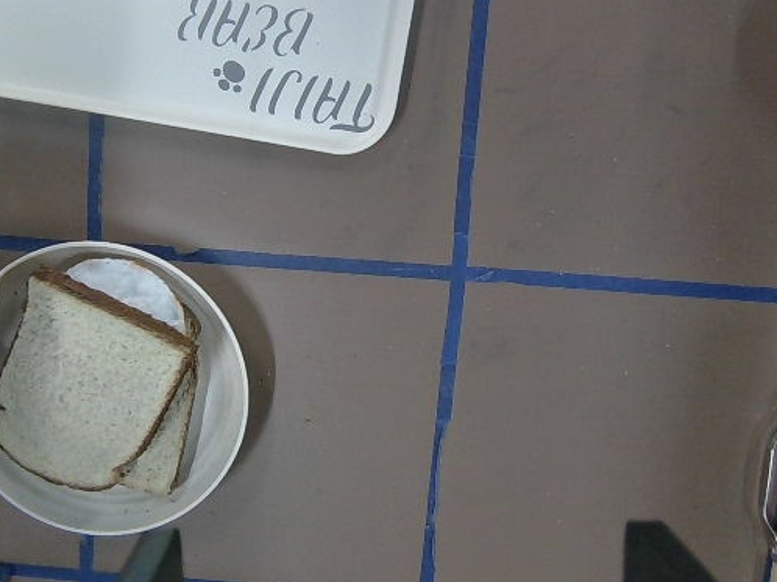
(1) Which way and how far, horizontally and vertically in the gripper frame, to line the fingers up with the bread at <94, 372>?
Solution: 17.1 centimeters to the left; 3.4 centimeters down
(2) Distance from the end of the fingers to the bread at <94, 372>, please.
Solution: Around 34.2 centimeters
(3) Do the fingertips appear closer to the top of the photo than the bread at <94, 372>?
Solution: No
